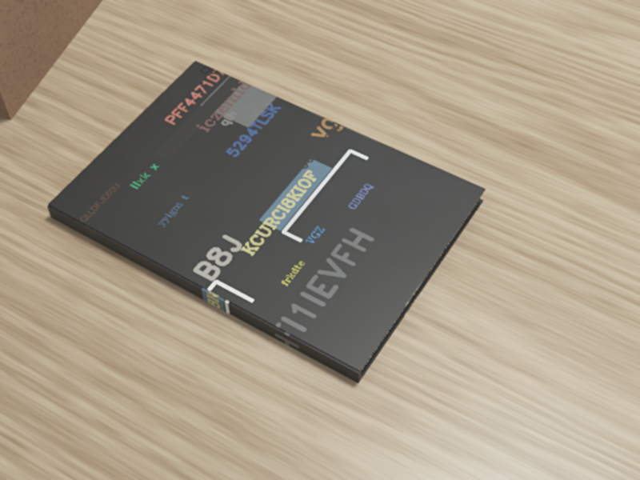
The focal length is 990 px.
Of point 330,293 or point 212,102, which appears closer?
point 330,293

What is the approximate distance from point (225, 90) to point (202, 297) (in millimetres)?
135

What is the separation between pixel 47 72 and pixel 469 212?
0.860ft

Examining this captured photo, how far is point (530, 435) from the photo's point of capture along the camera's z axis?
435 millimetres

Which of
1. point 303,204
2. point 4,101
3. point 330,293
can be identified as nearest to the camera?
point 330,293

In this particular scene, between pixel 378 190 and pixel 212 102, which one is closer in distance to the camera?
pixel 378 190

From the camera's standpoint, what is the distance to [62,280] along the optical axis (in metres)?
0.489

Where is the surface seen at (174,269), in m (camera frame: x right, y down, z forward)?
(-0.071, 0.014, 0.480)

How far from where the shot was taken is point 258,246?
48.8 centimetres

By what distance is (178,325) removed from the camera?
472 millimetres

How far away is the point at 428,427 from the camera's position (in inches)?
17.23

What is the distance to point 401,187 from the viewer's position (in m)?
0.510

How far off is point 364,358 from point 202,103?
185 mm

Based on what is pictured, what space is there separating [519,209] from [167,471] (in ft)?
0.729

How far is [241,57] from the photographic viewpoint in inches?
23.09

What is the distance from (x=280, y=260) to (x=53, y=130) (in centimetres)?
16.3

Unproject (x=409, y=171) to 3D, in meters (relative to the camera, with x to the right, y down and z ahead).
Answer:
(0.046, -0.036, 0.516)

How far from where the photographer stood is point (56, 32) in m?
0.578

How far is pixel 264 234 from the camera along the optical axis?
1.615ft

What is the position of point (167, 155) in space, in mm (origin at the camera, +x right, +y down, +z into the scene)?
(-81, -45, 525)

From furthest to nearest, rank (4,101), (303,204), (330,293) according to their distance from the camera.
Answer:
(4,101)
(303,204)
(330,293)

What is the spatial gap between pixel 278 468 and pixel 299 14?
30.0 cm
